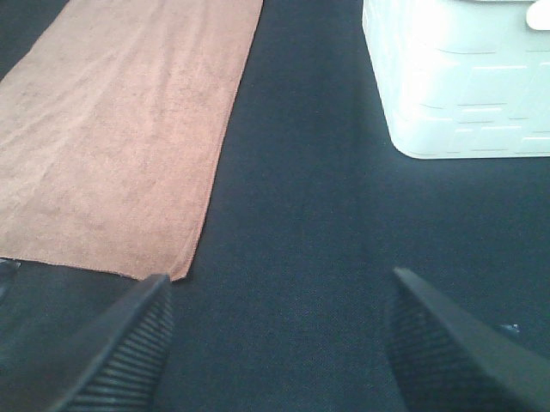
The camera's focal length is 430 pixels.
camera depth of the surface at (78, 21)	66 cm
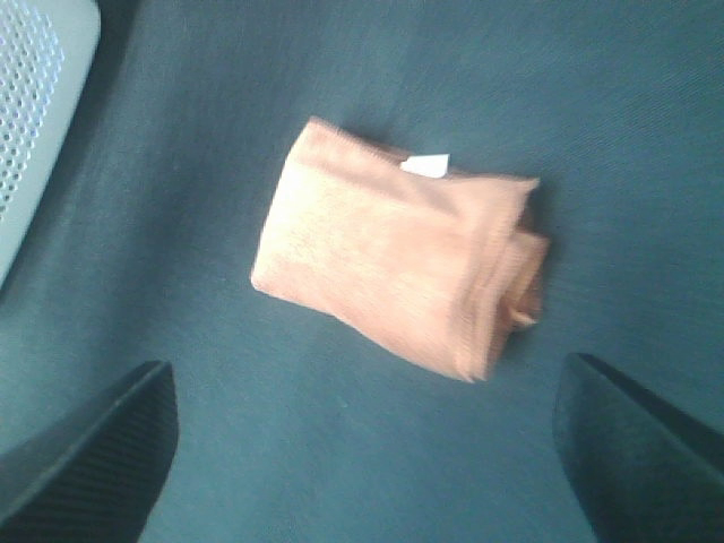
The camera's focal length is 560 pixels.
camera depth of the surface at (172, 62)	48 cm
